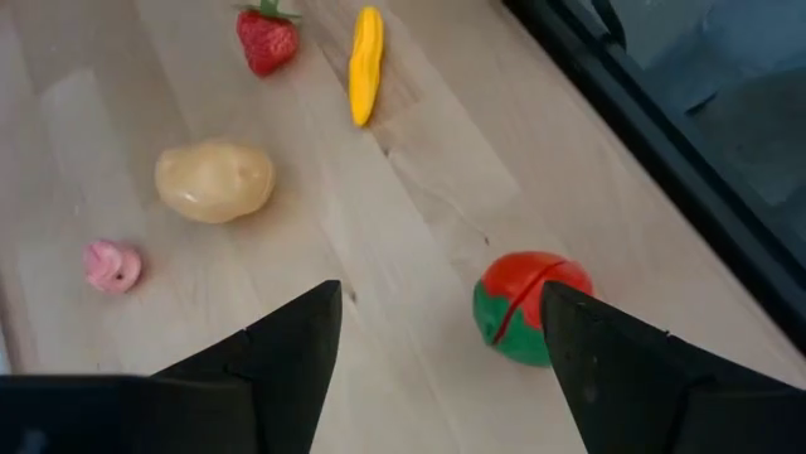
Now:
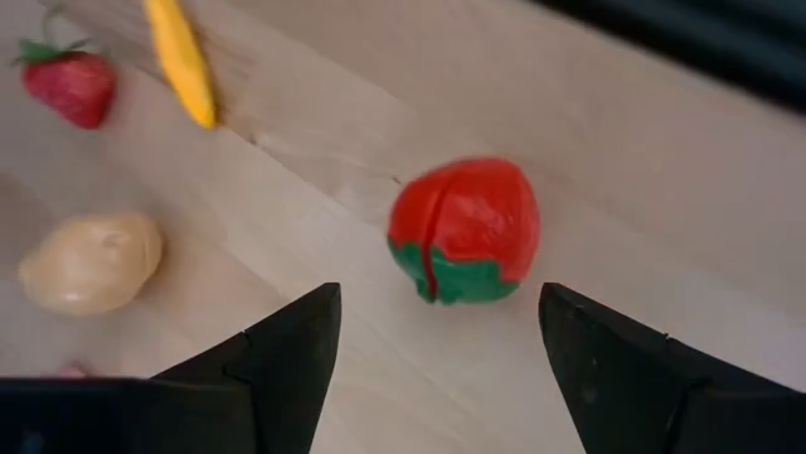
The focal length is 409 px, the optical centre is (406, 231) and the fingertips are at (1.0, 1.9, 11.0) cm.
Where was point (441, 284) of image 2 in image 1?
[506, 336]
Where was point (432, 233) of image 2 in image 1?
[521, 299]
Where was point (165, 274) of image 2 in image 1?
[257, 215]
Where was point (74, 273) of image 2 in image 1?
[204, 182]
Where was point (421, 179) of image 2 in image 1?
[523, 255]
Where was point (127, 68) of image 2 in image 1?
[312, 48]
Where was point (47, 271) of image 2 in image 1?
[185, 170]
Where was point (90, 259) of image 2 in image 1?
[220, 177]
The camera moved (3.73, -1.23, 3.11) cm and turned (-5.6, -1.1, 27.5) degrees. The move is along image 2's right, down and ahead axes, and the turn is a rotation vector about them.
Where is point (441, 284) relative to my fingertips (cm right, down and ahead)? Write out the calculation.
In image 1: (506, 336)
Lens distortion: small
Corrected for the turn = (506, 336) rotated by (5.6, 1.1, -27.5) degrees = (540, 237)
Shift in x = 540 − 441 = 99 px
Pixels from centre = 540 − 406 = 134 px
Depth = (focal length × move right − pixels from centre × move ahead) / shift = (409 × 3.73 − 134 × 3.11) / 99 = (1525.57 − 416.74) / 99 = 1108.83 / 99 = 11.2 cm
Right of the camera = (x − centre x) × depth / focal length = (441 − 406) × 11.2 / 409 = 1.0 cm
Down from the camera = (y − centre y) × depth / focal length = (284 − 231) × 11.2 / 409 = 1.5 cm
From the fingertips = (right, down, depth) − fingertips = (1.0, 1.5, 11.2) − (1.0, 1.9, 11.0) = (0.0, -0.4, 0.2) cm
Would the fingertips close on that exact spot? yes
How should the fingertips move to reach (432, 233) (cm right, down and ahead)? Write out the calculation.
In image 1: (521, 299)
Lens distortion: small
Corrected for the turn = (521, 299) rotated by (5.6, 1.1, -27.5) degrees = (538, 198)
Shift in x = 538 − 432 = 106 px
Pixels from centre = 538 − 406 = 132 px
Depth = (focal length × move right − pixels from centre × move ahead) / shift = (409 × 3.73 − 132 × 3.11) / 106 = (1525.57 − 410.52) / 106 = 1115.05 / 106 = 10.5 cm
Right of the camera = (x − centre x) × depth / focal length = (432 − 406) × 10.5 / 409 = 0.7 cm
Down from the camera = (y − centre y) × depth / focal length = (233 − 231) × 10.5 / 409 = 0.1 cm
From the fingertips = (right, down, depth) − fingertips = (0.7, 0.1, 10.5) − (1.0, 1.9, 11.0) = (-0.3, -1.8, -0.5) cm
Would the fingertips close on that exact spot? no
